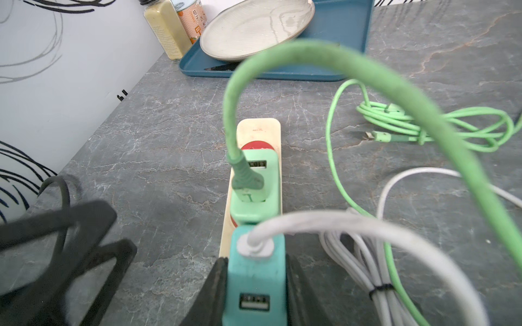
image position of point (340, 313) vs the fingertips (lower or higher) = lower
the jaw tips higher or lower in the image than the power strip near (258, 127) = lower
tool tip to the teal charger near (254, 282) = 21 mm
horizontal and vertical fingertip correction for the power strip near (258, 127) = 1 mm right; 35 mm up
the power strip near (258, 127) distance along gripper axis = 118 mm
